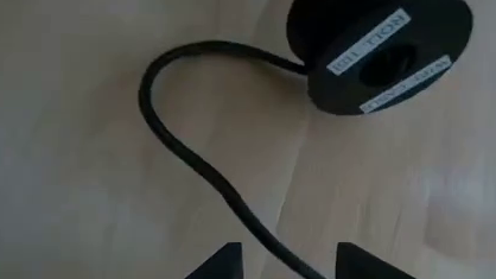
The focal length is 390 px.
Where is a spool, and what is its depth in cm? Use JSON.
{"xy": [381, 29], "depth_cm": 13.6}
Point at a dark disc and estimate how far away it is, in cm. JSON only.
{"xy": [394, 52], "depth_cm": 15.4}
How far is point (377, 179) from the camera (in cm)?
19.4
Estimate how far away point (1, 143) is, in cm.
11.8
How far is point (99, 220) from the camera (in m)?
0.126
